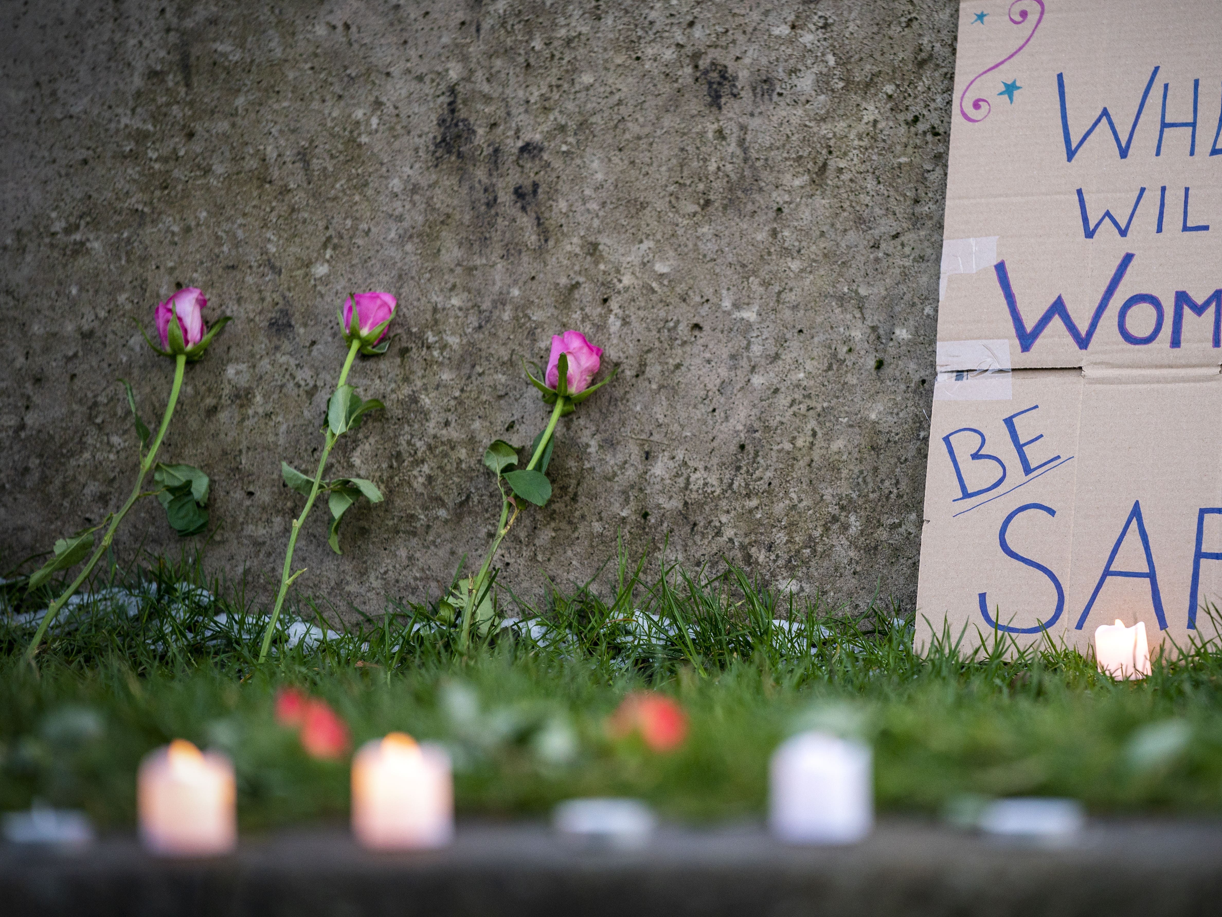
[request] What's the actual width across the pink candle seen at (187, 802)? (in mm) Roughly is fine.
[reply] 39 mm
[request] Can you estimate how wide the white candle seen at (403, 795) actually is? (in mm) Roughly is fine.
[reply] 39 mm
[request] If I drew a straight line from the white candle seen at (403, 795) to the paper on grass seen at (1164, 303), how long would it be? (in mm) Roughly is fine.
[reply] 666 mm
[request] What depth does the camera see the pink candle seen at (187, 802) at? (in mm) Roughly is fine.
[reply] 608 mm
